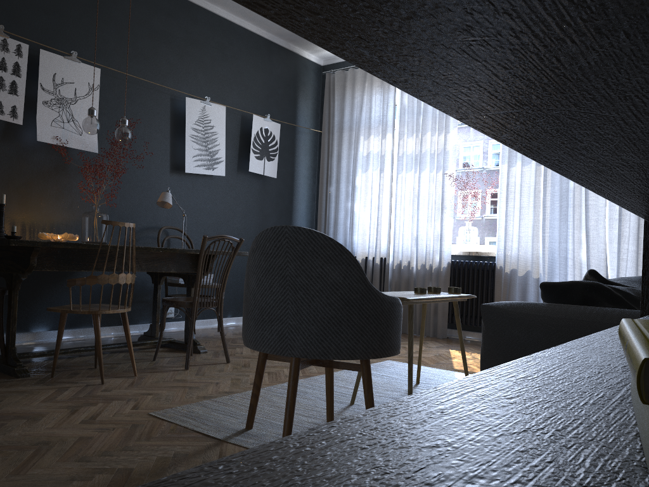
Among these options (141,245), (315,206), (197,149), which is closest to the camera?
(141,245)

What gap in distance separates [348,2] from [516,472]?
0.71 feet

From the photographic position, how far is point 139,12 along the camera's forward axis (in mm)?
4630

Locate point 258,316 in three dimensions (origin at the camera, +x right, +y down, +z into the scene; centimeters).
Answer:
(-24, 23, 203)

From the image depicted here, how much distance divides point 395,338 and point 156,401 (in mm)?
1237

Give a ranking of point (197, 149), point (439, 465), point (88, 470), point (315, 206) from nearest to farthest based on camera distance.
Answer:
point (439, 465) < point (88, 470) < point (197, 149) < point (315, 206)

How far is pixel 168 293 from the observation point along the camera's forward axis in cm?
494

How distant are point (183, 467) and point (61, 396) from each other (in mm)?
1113

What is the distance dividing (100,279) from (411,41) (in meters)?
2.92

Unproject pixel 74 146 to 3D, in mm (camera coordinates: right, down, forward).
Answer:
(-1825, -775, 4101)

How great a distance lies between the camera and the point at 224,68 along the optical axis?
17.6 feet

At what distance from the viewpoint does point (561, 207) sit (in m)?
4.65

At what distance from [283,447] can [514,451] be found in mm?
112

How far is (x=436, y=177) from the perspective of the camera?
5.35m

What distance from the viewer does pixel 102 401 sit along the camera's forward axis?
257 centimetres

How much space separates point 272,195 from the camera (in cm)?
596

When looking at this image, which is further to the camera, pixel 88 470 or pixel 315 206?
pixel 315 206

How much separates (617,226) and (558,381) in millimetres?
4529

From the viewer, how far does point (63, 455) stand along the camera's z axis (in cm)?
189

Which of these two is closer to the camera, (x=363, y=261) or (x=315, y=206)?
(x=363, y=261)

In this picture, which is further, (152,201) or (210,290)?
(210,290)

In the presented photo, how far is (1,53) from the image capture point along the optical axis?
3.71 metres

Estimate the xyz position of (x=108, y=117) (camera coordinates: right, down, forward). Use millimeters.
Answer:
(-1708, -1064, 4436)
